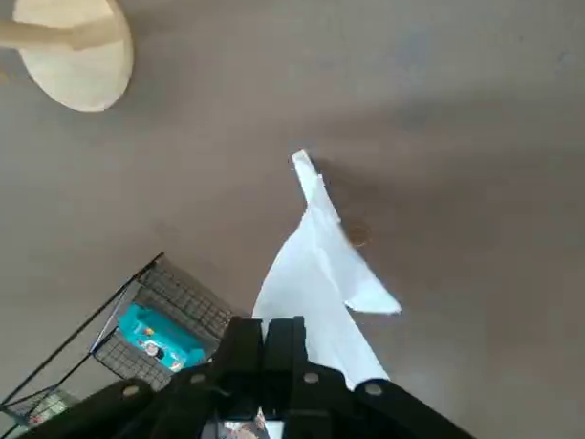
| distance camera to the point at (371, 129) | 382 mm |
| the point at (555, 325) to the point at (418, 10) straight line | 364 mm |
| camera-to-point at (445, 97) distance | 354 mm |
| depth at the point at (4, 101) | 483 mm |
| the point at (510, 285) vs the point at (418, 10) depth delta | 72 mm |
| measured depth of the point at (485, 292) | 416 mm |
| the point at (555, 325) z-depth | 409 mm |
